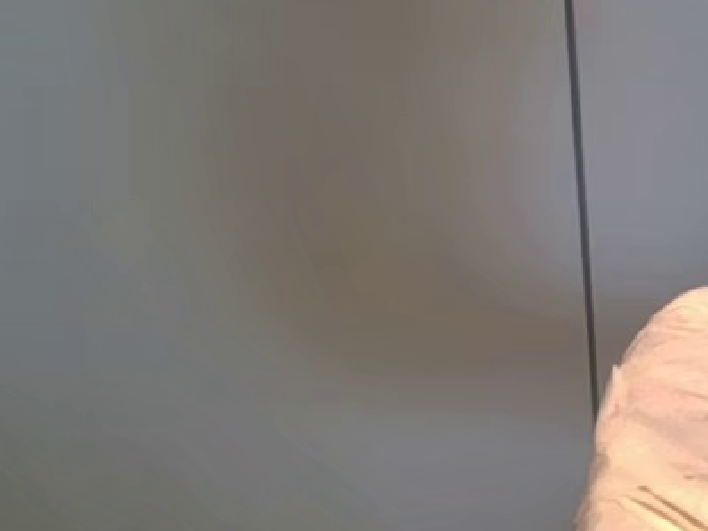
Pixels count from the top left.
<question>Out of the spot at pixel 40,255 and the cabinet doors seen at 557,102, which is closer in?</question>
<answer>The cabinet doors seen at 557,102.</answer>
<question>Out of the spot at pixel 446,428 and the spot at pixel 145,530, which is closer in?</question>
<answer>The spot at pixel 446,428.</answer>
<question>Out of the spot at pixel 204,517 and the spot at pixel 569,138, which is closer in?</question>
<answer>The spot at pixel 569,138.</answer>
<question>The spot at pixel 323,449: less than 2.1 m from camera? Return a boolean.</question>
<answer>True</answer>
<question>Let me know the depth of the spot at pixel 273,501.</question>
<answer>0.956 m.</answer>
<question>How far does the spot at pixel 145,530 sit from the cabinet doors seen at 557,102?</question>
<answer>0.556 m.</answer>
